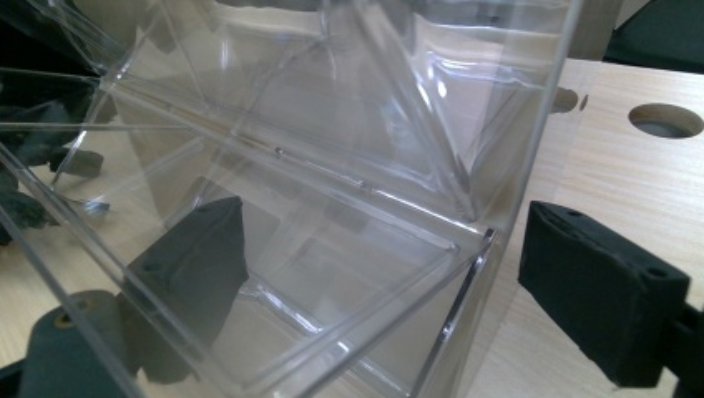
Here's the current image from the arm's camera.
how far is pixel (x=553, y=282) from pixel (x=645, y=226) in real life
[inches]
8.3 inches.
What is the depth value of pixel (x=563, y=204)? [inches]
10.3 inches.
From the camera, how far is pixel (x=628, y=204)? [inches]
9.9 inches.
Okay, pixel (x=601, y=216) versus pixel (x=666, y=97): which one's closer to the camera?
Pixel (x=601, y=216).
distance camera pixel (x=645, y=226)
[inches]
9.4 inches.
camera to pixel (x=553, y=282) distance pls
[inches]
3.4 inches.
